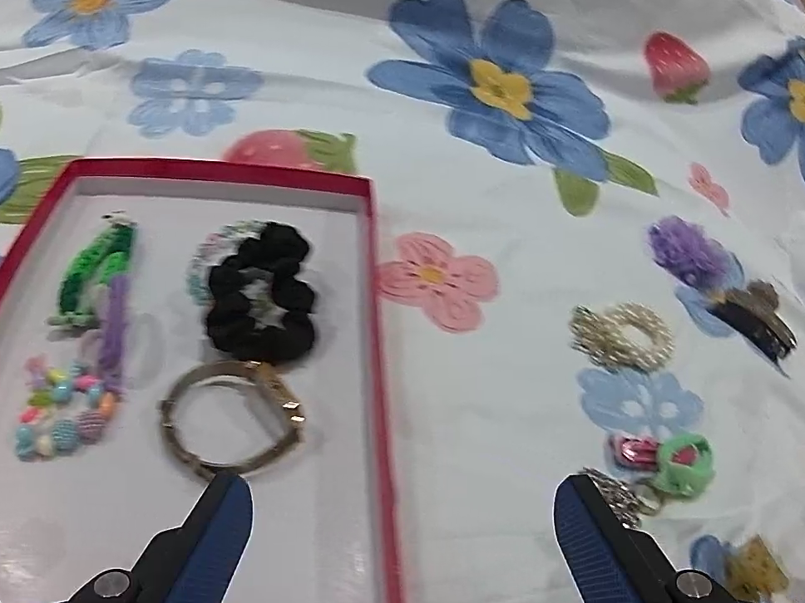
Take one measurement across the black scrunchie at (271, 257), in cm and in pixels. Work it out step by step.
Actual span ≈ 5.3 cm
Edges: (209, 293), (313, 293)
Span in pixels = 313 - 209 = 104 px
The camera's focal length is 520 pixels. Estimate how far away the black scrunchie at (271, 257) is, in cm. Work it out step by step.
Distance = focal length × actual span / span in pixels = 520 × 5.3 / 104 = 26.5 cm
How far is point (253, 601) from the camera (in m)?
0.178
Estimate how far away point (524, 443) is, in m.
0.261
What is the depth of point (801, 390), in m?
0.372
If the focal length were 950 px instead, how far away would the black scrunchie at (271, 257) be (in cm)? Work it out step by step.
Distance = focal length × actual span / span in pixels = 950 × 5.3 / 104 = 48.4 cm
